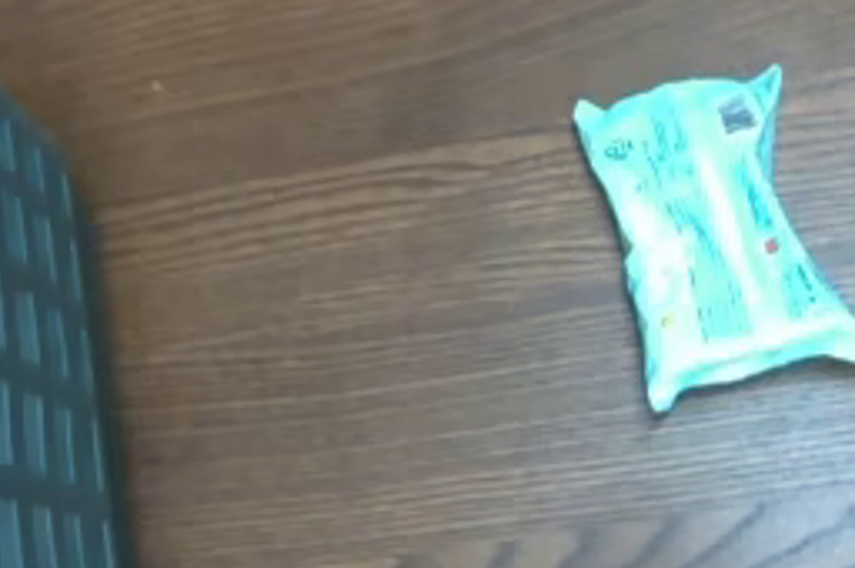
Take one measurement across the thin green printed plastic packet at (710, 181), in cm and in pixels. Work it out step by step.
Real size ≈ 11.8 cm
Edges: (683, 81), (761, 368)
Apparent size = √((761 − 683)² + (368 − 81)²) = 297 px
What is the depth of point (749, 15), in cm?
46.0
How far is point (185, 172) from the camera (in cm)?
47.6
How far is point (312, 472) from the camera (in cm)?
42.3
